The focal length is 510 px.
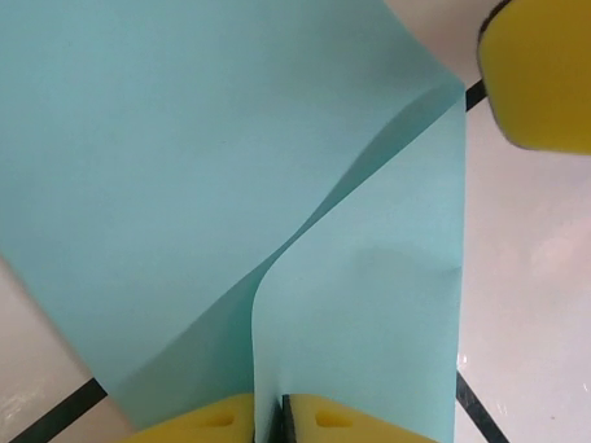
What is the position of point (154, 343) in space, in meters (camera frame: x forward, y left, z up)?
(0.090, 0.025, -0.022)

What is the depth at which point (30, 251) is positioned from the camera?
0.086 meters

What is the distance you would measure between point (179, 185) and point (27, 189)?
0.087ft

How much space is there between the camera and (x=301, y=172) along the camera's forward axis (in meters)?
0.105

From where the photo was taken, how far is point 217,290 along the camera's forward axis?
3.76 inches

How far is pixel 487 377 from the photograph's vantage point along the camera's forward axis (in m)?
0.111

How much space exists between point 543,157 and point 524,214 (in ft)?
0.052

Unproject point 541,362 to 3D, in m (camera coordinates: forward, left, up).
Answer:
(0.116, -0.055, -0.031)

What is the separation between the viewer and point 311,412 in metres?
0.080

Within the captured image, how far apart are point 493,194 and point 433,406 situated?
49 mm

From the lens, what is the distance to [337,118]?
4.30 inches

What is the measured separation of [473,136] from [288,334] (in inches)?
2.50

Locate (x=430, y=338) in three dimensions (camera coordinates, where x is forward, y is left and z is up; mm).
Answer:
(106, -28, -24)

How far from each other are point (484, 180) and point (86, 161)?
8.5 cm

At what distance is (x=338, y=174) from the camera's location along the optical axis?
0.352 ft

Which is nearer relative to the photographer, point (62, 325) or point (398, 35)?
point (62, 325)

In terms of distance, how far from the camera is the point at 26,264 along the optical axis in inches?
3.37

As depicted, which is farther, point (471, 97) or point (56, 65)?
point (471, 97)

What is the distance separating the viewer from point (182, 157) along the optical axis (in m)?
0.097

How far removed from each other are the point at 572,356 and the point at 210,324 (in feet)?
0.275
